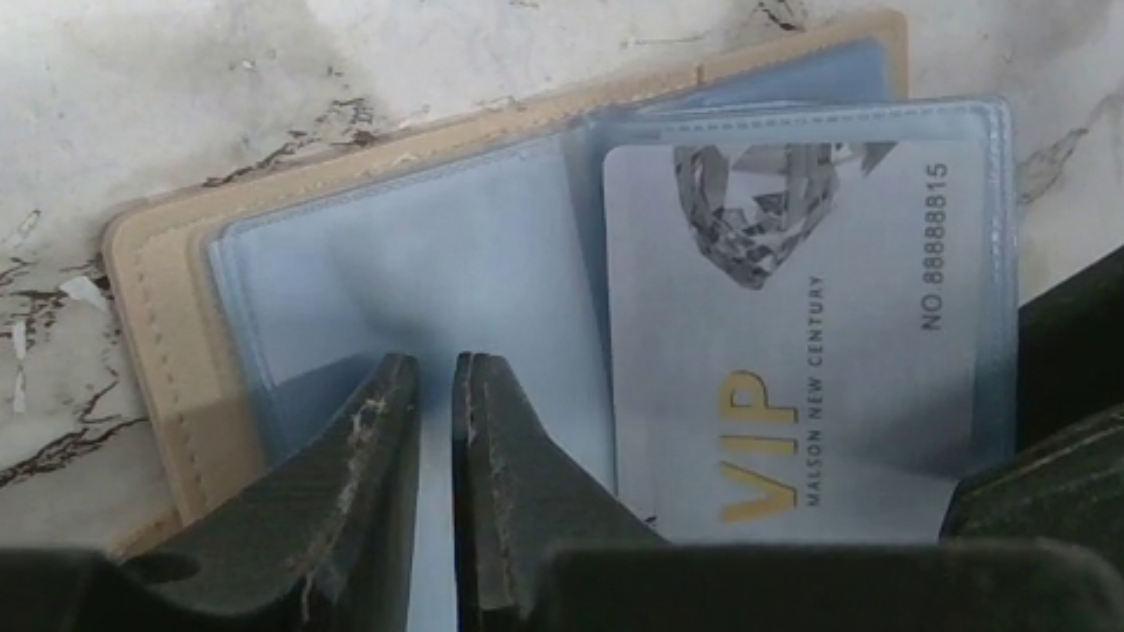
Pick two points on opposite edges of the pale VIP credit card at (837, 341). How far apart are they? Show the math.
True size ≈ 5.5 cm
Endpoints: (613, 346), (978, 338)
Size in the image = √((978 − 613)² + (346 − 338)²) = 365 px
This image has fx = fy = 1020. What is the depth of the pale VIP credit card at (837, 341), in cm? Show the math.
Distance from the camera = focal length × true size ÷ size in the image = 1020 × 5.5 ÷ 365 = 15.4 cm
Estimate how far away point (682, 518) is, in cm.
16.9
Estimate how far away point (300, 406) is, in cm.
14.6
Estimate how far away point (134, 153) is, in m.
0.133
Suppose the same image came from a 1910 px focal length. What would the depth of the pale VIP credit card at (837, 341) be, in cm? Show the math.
Distance from the camera = focal length × true size ÷ size in the image = 1910 × 5.5 ÷ 365 = 28.8 cm
